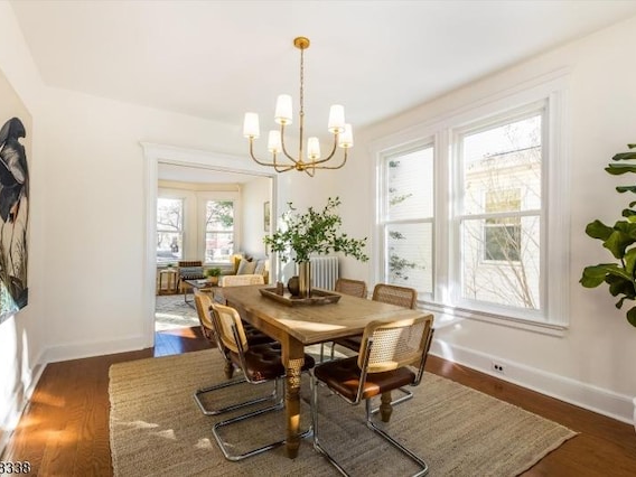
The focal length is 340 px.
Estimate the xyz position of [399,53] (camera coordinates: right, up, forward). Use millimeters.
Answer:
(643, 1461, 2663)

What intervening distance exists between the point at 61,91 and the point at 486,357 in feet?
15.8

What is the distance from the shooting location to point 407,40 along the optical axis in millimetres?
2498

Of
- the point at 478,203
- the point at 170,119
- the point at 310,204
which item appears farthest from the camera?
the point at 310,204

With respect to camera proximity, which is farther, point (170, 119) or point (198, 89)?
point (170, 119)

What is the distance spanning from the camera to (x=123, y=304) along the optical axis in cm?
375

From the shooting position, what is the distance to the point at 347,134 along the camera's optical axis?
261 cm

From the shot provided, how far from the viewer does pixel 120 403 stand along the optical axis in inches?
98.4

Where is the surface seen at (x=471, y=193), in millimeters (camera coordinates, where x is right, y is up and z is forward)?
(1533, 451, 3335)

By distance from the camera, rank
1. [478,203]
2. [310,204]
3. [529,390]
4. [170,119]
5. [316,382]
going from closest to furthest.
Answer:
[316,382] < [529,390] < [478,203] < [170,119] < [310,204]

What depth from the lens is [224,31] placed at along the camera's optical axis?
2435mm

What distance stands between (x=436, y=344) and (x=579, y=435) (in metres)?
1.52

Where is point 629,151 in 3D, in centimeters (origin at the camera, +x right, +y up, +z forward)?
(212, 59, 225)

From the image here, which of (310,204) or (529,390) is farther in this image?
(310,204)

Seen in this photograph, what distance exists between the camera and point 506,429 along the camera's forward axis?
2126mm

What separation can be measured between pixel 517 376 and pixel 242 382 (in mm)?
2319

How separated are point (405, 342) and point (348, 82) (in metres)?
2.47

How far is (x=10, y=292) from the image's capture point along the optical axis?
2.11m

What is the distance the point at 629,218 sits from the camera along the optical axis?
1683 mm

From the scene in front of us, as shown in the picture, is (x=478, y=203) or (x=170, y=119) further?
(x=170, y=119)

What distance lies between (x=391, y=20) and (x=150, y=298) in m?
3.56

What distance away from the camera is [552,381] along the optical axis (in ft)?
8.53

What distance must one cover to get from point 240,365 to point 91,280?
2509mm
